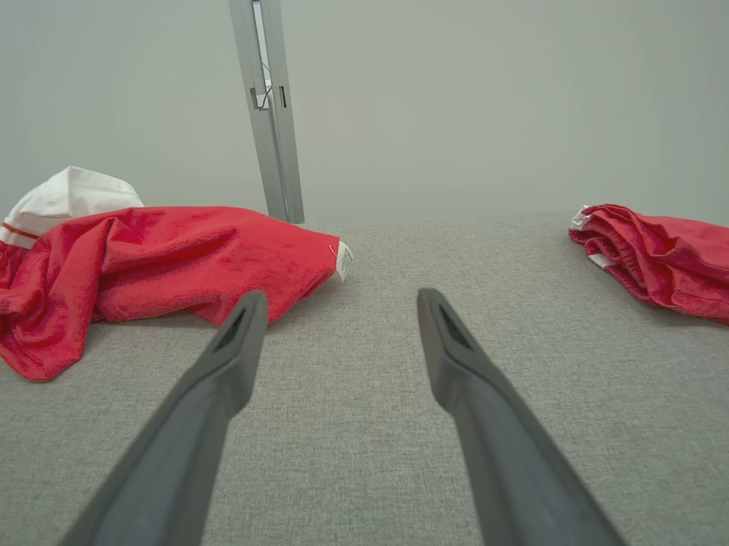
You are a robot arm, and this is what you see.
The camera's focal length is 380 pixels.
Q: What distance is point column 345, row 91 from the camera at?
A: 657 mm
Q: What distance is point column 299, row 139 from the camera at?
A: 699 mm
Q: What distance is point column 64, row 88 from the camera at?
A: 630 mm
Q: What distance is point column 449, row 26 from the camera at?
A: 614 mm
Q: What distance is point column 263, row 157 from the camera at?
A: 714 mm
Q: What distance is point column 60, row 378 from the camera at?
A: 241 mm
